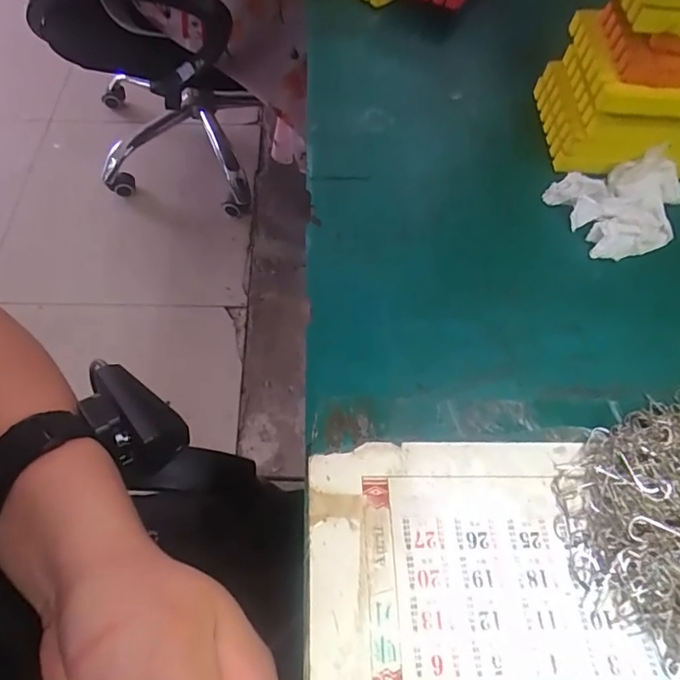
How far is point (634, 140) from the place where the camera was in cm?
30.0

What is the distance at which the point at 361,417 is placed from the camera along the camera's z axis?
0.242 metres

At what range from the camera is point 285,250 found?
3.793 ft

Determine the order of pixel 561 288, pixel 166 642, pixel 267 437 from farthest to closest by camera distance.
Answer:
pixel 267 437
pixel 561 288
pixel 166 642

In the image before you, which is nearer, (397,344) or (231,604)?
(231,604)

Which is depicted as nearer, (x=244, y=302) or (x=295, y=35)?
(x=295, y=35)

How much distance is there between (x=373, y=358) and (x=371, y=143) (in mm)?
155

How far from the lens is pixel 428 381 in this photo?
25.4 cm

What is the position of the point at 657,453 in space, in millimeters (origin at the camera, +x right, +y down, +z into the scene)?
(141, 50, 233)

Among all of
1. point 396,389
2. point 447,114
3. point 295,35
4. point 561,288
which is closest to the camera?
point 396,389

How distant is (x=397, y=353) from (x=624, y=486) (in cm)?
11.5

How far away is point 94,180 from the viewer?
121.8 cm

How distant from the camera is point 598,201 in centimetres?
29.8

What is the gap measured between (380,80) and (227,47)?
23.85 inches

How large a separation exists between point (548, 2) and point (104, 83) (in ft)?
3.999

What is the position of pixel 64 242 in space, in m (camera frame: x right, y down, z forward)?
(-0.768, -0.271, 1.305)

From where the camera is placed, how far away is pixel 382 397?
0.810ft

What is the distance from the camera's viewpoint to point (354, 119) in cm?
32.5

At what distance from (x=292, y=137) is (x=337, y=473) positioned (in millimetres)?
904

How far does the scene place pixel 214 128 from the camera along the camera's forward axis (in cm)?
118.5

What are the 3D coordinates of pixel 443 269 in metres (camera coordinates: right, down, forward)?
(0.061, -0.043, 0.295)

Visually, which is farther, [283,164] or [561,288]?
[283,164]

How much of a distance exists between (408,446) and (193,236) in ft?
3.607
